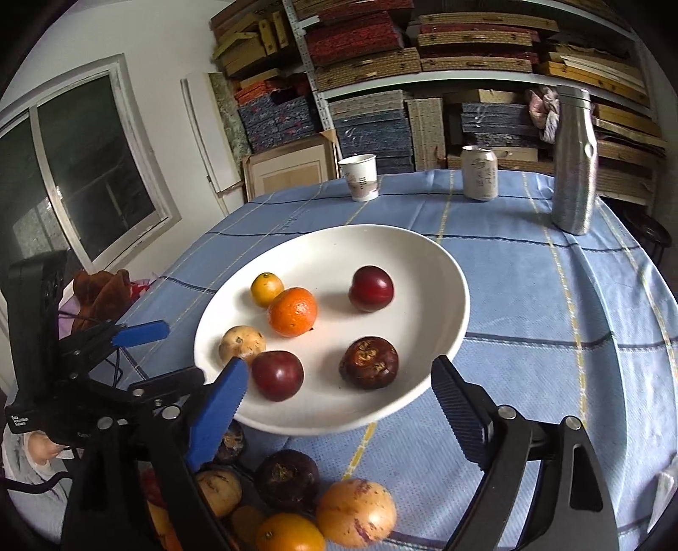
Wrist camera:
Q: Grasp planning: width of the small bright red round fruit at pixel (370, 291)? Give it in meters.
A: Something like 0.038 meters.
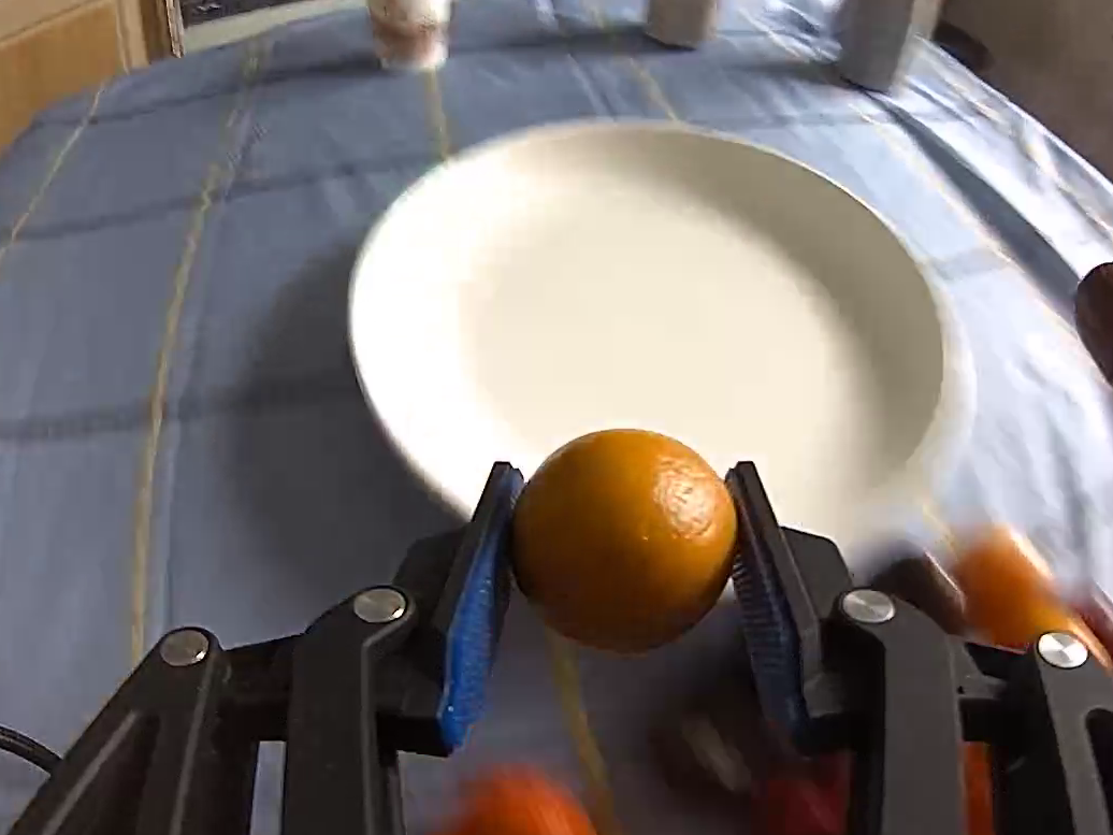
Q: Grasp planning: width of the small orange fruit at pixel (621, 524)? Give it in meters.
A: Something like 0.034 meters.
